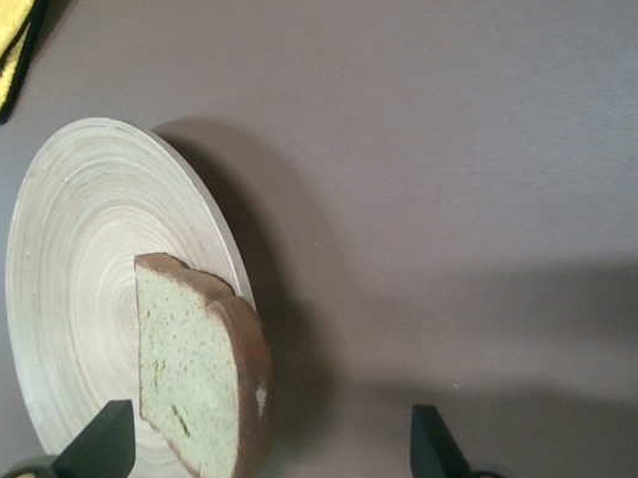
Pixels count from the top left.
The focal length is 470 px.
Operator: What's the as-the-crow-flies distance from the surface at (300, 435) to the surface at (170, 204)? A rough figure will do. Tell me briefly.
Robot: Around 166 mm.
Operator: How much distance lies between the surface at (204, 410) and the surface at (123, 126), point to point? A rough figure will do. Tell me briefly.
Robot: Straight line: 179 mm.
Operator: What's farther from the viewpoint: the surface at (37, 438) or the surface at (123, 126)? Tell me briefly.
Robot: The surface at (37, 438), I'd say.
Operator: Q: distance between the surface at (37, 438) and the surface at (61, 117)? A rough figure will do. Tell me briefly.
Robot: Around 347 mm.
